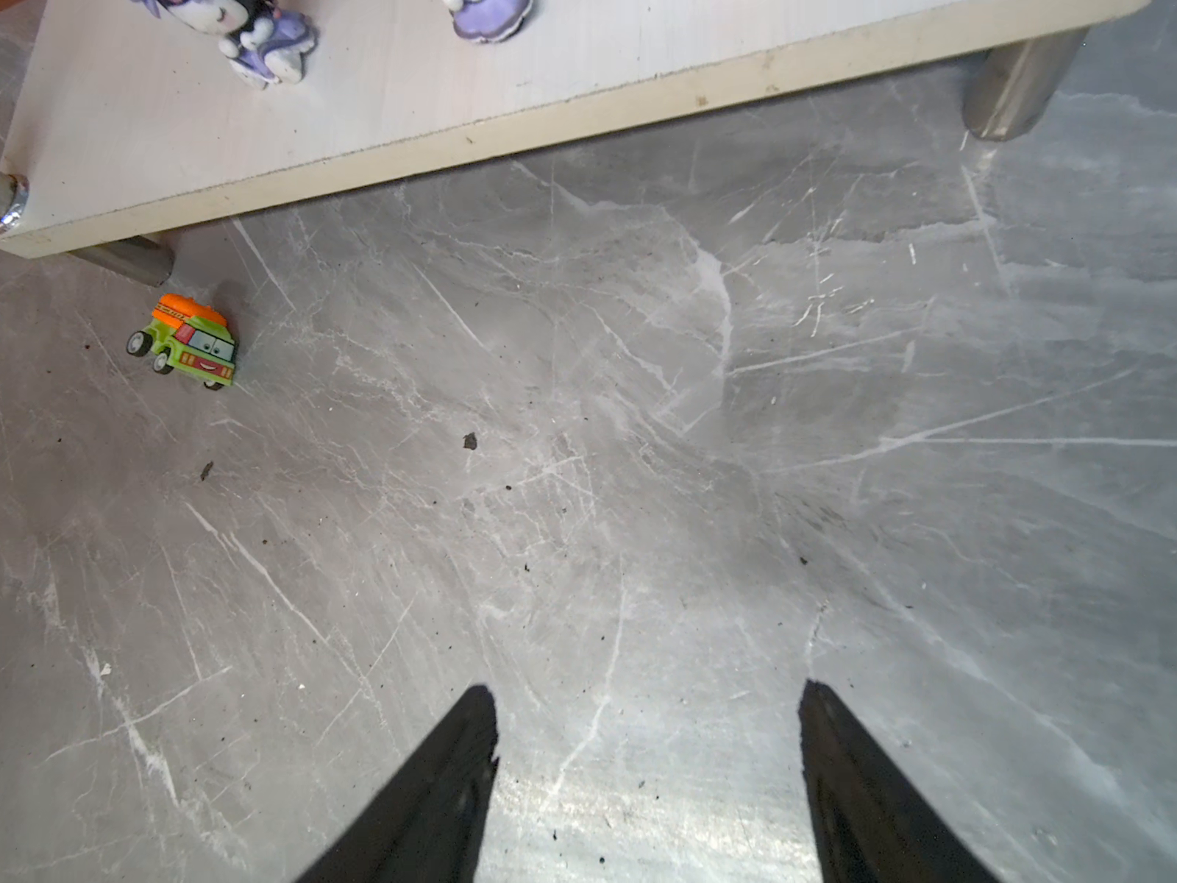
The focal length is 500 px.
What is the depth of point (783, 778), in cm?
16.5
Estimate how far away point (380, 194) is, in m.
0.270
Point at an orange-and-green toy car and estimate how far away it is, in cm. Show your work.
Position in the image: (189, 341)
Edge pixels: (177, 369), (197, 304)
Size in the image = sqrt((197 - 177)**2 + (369 - 304)**2) = 68 px
True size ~ 3.7 cm
Distance from the camera = focal length * true size / size in the image = 500 * 3.7 / 68 = 27.2 cm
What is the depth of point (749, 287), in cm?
20.0
